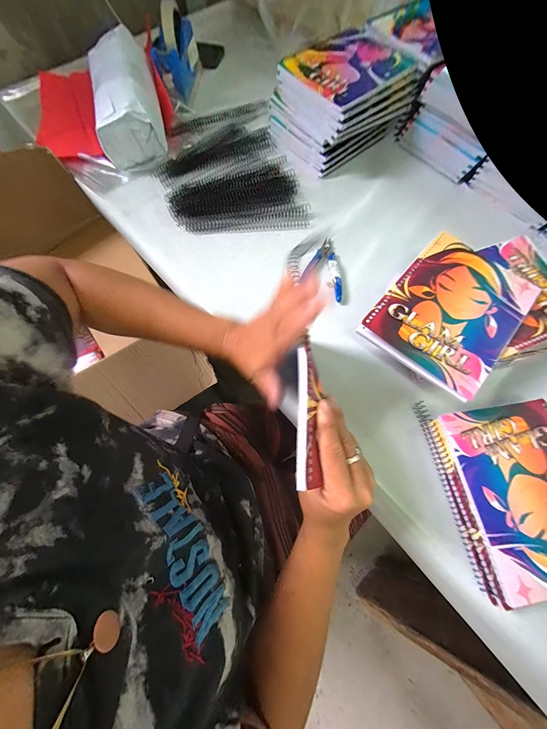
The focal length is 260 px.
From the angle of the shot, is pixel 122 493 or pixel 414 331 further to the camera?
pixel 414 331

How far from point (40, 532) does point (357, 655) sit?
1363 mm

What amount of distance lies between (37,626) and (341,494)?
185 mm

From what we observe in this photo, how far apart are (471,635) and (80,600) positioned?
762 mm

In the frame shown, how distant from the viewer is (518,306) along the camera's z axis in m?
0.32

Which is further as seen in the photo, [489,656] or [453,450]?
[489,656]

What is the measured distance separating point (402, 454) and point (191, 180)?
0.57 m

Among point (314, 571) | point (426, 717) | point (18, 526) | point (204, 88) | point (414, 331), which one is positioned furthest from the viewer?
point (426, 717)

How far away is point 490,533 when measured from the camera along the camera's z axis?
0.28 metres

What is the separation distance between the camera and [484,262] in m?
0.35

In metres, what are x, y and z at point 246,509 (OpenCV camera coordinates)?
(-0.038, 0.206, 0.368)

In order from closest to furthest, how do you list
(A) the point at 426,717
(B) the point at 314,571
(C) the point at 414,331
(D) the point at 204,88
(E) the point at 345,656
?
(B) the point at 314,571 → (C) the point at 414,331 → (D) the point at 204,88 → (A) the point at 426,717 → (E) the point at 345,656

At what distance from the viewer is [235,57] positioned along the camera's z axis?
0.62m

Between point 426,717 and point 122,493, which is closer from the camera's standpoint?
point 122,493

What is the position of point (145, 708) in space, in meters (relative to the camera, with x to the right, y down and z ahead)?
(-0.072, 0.194, 0.146)

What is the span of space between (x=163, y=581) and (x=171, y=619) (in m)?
0.02

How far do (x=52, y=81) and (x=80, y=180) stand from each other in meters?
0.32

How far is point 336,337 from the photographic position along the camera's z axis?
0.38m

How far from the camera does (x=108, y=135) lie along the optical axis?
42.5 centimetres

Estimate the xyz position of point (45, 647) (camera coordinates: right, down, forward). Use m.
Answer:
(-0.105, 0.131, 0.119)

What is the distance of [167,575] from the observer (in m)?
0.20

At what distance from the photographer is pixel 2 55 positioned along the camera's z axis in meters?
0.56

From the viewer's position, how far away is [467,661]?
51.4 centimetres
